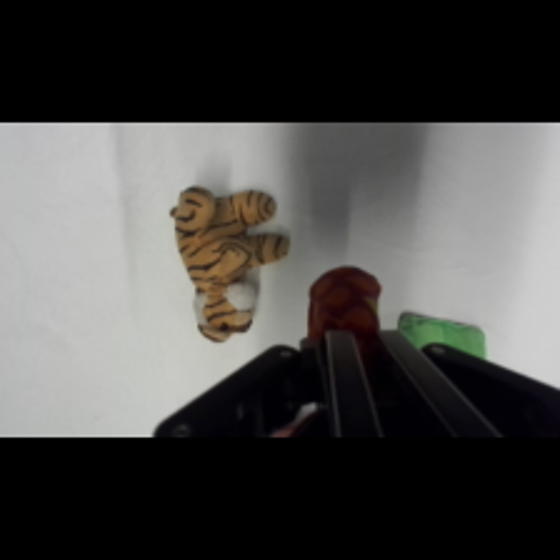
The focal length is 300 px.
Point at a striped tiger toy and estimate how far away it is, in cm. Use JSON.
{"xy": [223, 258], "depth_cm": 23.9}
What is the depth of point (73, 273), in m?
0.319
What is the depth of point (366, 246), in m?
0.292
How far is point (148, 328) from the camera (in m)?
0.328
